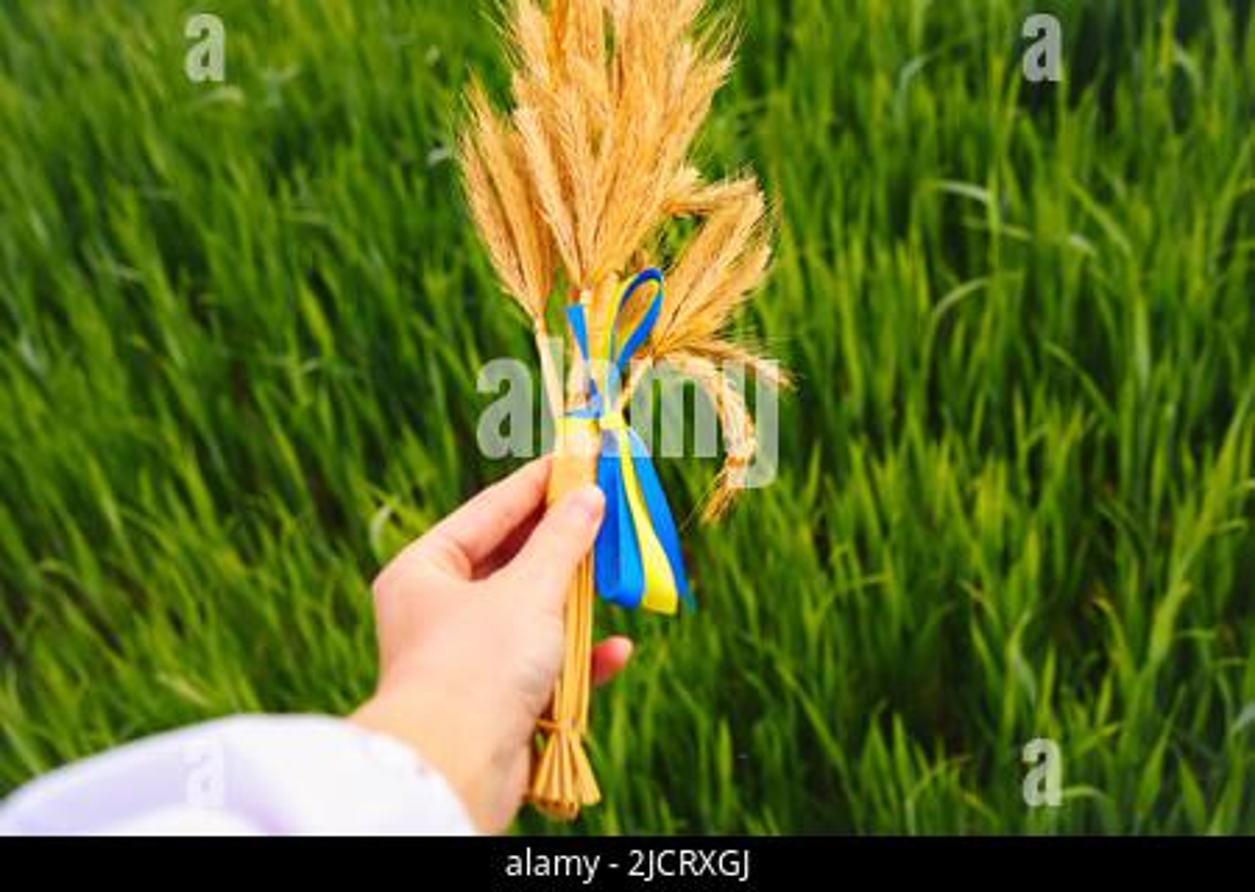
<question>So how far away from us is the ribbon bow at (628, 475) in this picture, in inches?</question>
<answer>The ribbon bow at (628, 475) sits about 50.9 in away.</answer>
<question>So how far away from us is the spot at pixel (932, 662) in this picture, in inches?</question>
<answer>The spot at pixel (932, 662) sits about 67.5 in away.</answer>
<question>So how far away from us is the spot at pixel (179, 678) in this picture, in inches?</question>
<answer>The spot at pixel (179, 678) sits about 67.6 in away.</answer>
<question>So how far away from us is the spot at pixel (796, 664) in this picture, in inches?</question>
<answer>The spot at pixel (796, 664) sits about 66.5 in away.</answer>
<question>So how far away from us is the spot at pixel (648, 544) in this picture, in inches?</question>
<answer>The spot at pixel (648, 544) sits about 50.8 in away.</answer>
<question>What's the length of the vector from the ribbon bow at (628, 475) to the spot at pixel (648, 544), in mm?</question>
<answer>36 mm</answer>
